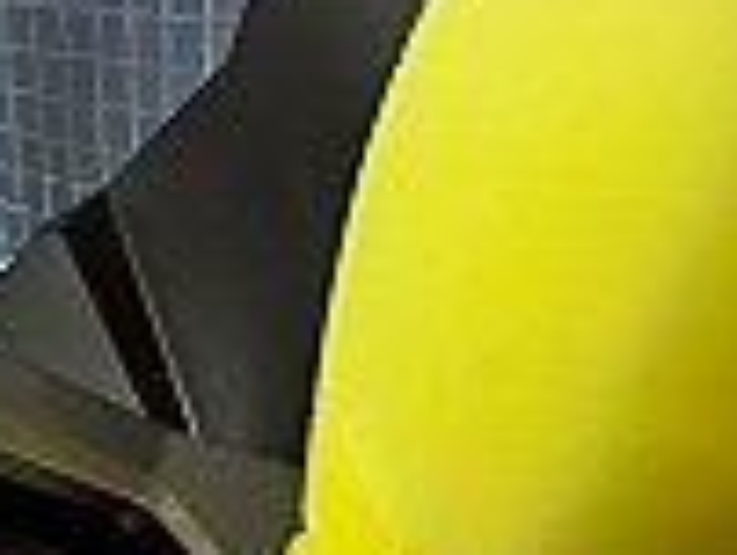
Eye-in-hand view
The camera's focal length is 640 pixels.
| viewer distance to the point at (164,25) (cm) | 71 |
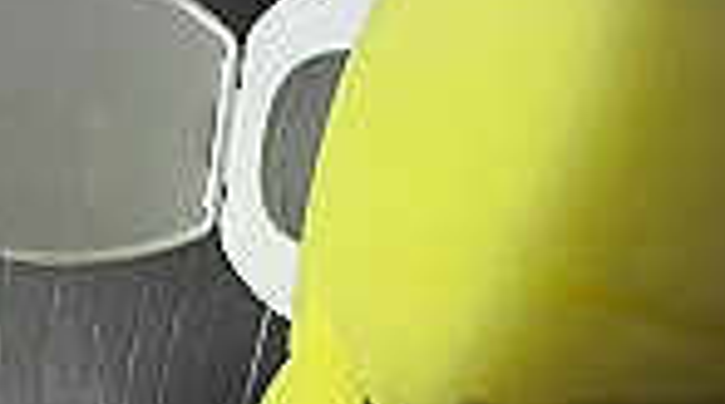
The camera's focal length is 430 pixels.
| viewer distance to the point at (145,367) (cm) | 90 |
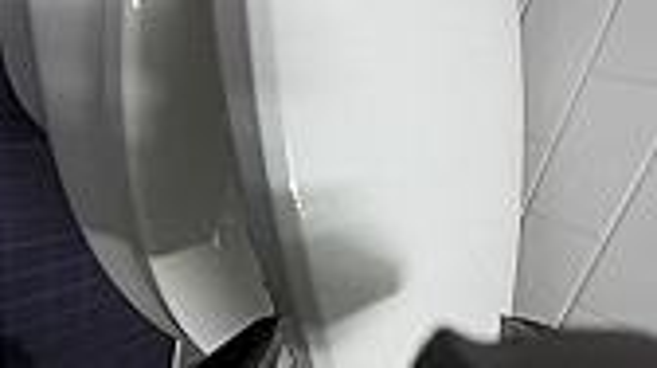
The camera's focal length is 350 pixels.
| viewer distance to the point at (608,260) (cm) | 38 |
